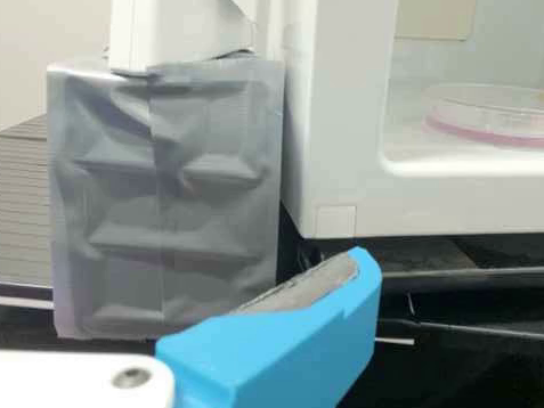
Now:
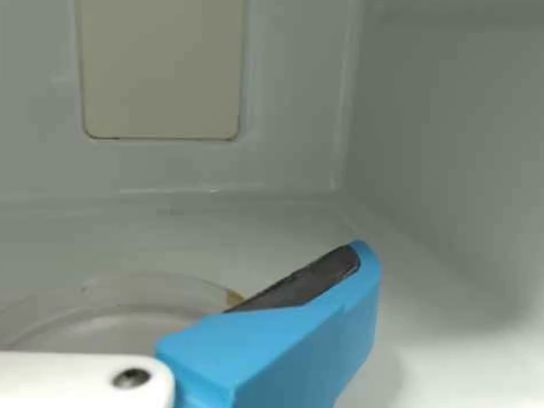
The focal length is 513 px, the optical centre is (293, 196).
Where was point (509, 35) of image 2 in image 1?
out of view
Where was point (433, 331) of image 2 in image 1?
out of view
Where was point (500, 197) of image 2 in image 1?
out of view
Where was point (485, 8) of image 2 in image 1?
out of view
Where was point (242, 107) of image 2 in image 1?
[475, 15]
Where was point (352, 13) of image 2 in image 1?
out of view
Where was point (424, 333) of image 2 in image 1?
out of view
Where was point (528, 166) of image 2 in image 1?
out of view
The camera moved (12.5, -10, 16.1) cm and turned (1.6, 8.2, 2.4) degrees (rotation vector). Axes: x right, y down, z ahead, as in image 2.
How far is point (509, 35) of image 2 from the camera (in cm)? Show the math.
Match in image 1: out of view, so can't triangulate
Estimated depth ≈ 23.1 cm
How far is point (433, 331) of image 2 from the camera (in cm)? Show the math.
Match in image 1: out of view, so can't triangulate
Estimated depth ≈ 21.8 cm
